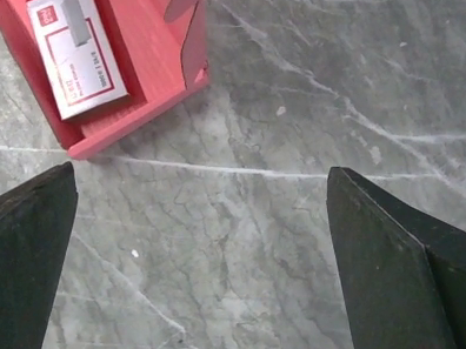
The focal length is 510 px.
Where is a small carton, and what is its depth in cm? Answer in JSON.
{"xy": [74, 47], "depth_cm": 27.3}
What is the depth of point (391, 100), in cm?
27.3
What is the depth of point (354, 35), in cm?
28.0
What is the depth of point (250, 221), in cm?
26.7
